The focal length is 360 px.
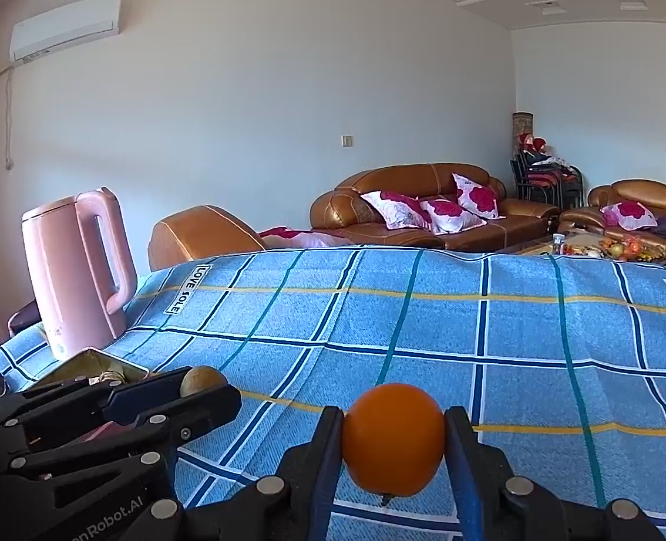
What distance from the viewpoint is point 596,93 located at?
2.878 m

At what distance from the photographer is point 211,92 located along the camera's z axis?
7.197 feet

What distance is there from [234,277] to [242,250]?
770mm

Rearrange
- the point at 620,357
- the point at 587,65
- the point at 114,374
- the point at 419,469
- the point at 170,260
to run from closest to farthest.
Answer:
1. the point at 419,469
2. the point at 620,357
3. the point at 114,374
4. the point at 170,260
5. the point at 587,65

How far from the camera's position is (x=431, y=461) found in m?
0.096

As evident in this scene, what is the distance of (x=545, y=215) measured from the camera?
2.848 m

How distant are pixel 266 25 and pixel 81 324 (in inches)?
105.30

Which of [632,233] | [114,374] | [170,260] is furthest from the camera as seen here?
[632,233]

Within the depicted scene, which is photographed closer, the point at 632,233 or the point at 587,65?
the point at 632,233

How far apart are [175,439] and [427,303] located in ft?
0.924

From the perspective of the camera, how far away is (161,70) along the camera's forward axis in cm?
196.8

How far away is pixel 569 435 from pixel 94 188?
2.525m

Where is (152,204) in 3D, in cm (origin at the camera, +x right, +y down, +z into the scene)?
(-119.6, -46.5, 215.4)

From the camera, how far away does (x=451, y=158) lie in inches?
133.54

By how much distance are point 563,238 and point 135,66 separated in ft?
9.063

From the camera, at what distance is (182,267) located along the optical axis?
544mm

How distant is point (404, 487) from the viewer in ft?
0.312

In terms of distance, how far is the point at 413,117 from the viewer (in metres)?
3.084

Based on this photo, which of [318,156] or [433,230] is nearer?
[433,230]

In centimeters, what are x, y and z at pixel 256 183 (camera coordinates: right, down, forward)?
(-55.8, -62.6, 250.8)

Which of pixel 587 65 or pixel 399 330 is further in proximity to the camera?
pixel 587 65

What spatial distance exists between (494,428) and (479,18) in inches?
183.30

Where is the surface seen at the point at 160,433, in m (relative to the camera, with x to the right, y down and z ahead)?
(-0.065, 0.055, 0.109)
